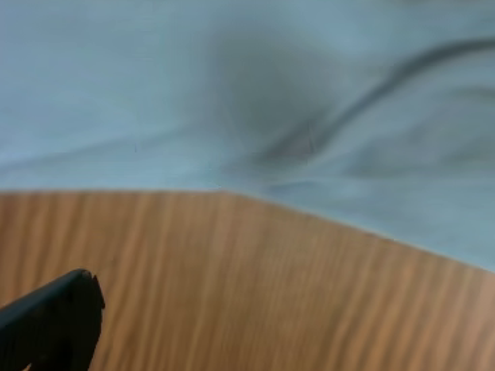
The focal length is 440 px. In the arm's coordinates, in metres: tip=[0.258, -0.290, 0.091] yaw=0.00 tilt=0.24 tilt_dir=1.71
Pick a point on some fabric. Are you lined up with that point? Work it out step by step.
Fabric: at (434, 69)
Spot straight below the gripper: (312, 171)
Error right in the image: about 0.050 m
Error up in the image: about 0.044 m
Image right, in the arm's axes = (cos(yaw), sin(yaw)) = (cos(0.00), sin(0.00)) = (1.000, 0.000)
Image up, in the arm's axes = (-sin(yaw), cos(yaw)) = (0.000, 1.000)
Move = error right * image right + error up * image up = 0.050 * (1.000, 0.000) + 0.044 * (0.000, 1.000) = (0.050, 0.044) m
New position = tip + move = (0.258, -0.290) + (0.050, 0.044) = (0.308, -0.246) m
Distance to move = sqrt(0.050^2 + 0.044^2) = 0.067 m
Lined up (within 0.02 m)? 0.067 >= 0.02, so no
